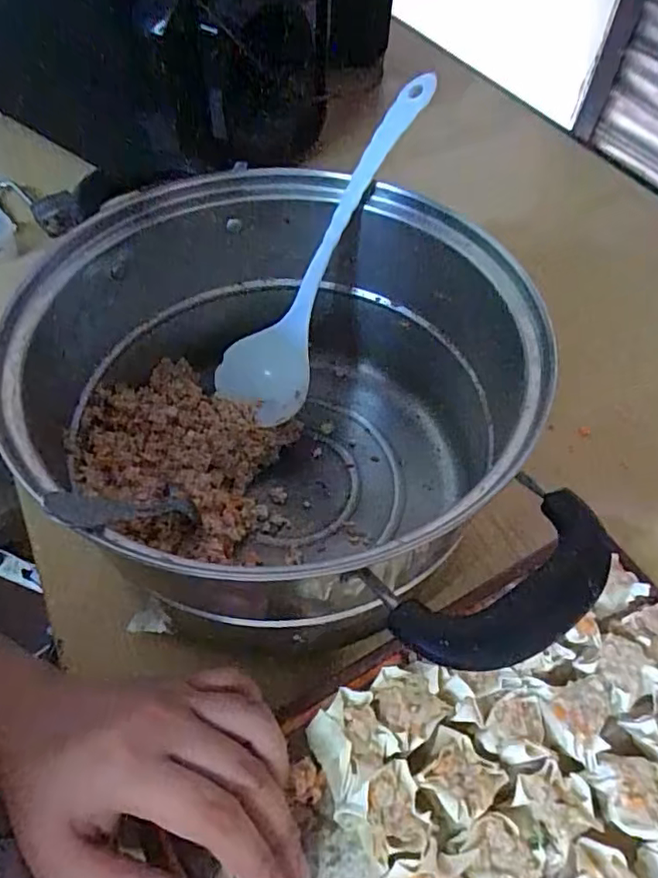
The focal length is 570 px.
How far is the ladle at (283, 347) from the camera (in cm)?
36.9
